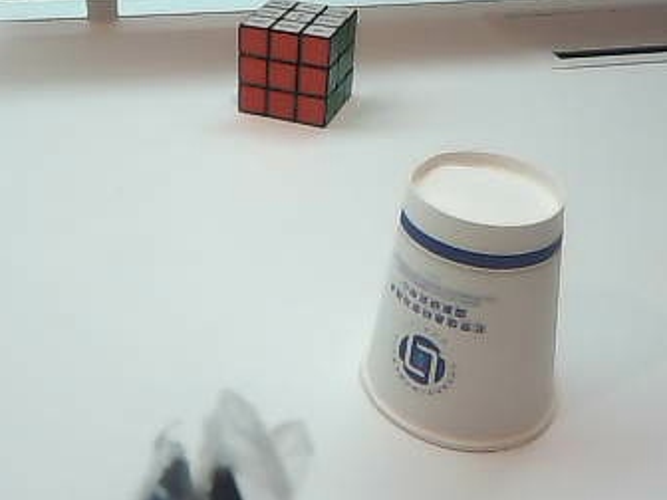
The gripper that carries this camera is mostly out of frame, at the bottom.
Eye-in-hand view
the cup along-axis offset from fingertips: 16.4 cm
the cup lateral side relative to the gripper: right
